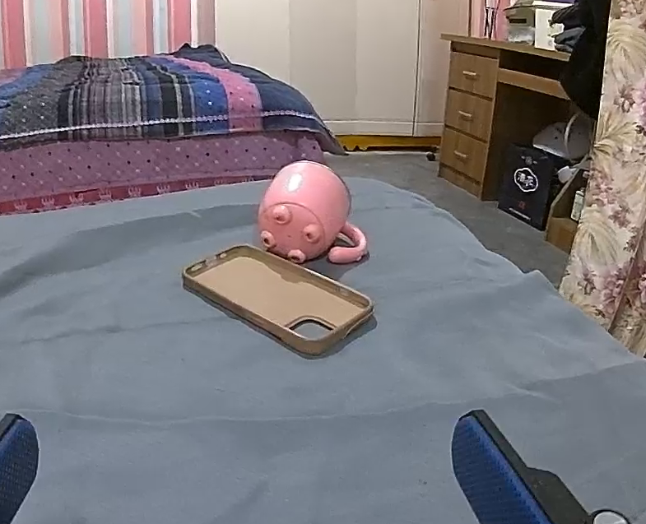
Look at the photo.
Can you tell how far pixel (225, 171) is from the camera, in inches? About 51.4 in.
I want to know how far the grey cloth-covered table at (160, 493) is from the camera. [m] About 0.219 m.
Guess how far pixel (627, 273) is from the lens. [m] About 0.941 m.
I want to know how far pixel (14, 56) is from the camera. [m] About 2.533 m.
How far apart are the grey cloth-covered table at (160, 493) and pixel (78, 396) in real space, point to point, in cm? About 9.1 cm.
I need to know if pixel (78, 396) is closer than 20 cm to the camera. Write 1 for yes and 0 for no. 0
